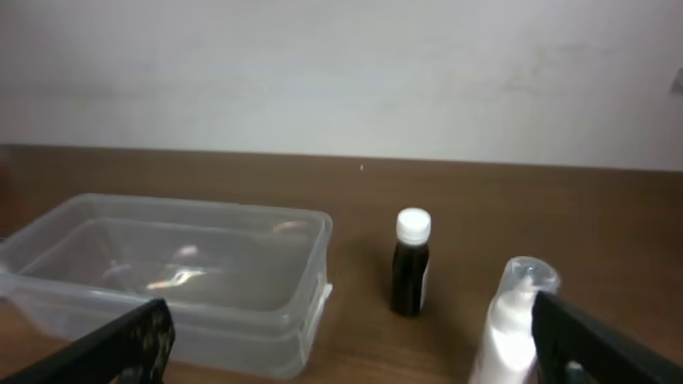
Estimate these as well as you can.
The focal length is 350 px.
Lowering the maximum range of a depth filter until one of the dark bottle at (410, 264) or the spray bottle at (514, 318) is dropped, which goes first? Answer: the dark bottle
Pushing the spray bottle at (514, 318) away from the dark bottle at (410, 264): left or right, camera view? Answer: right
